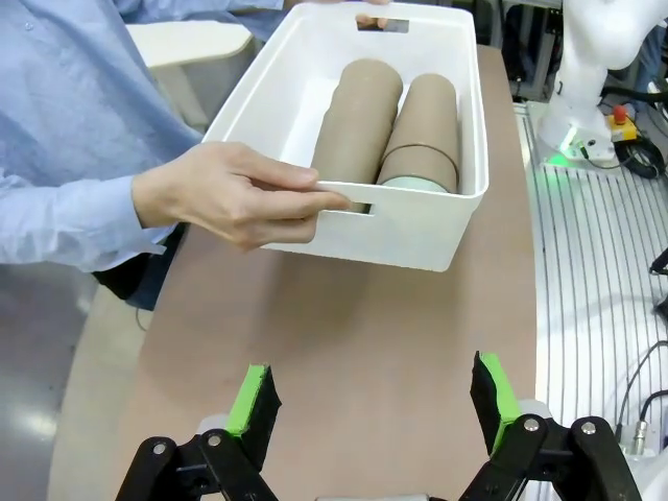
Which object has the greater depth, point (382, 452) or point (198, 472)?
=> point (382, 452)
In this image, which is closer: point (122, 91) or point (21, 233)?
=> point (21, 233)
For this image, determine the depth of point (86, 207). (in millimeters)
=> 308 mm
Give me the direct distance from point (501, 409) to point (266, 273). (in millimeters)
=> 525 mm
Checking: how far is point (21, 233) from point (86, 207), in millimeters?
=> 107 mm
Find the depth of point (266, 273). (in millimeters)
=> 598 mm
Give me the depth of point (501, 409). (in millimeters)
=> 96 mm
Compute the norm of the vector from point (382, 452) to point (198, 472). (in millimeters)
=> 420 mm
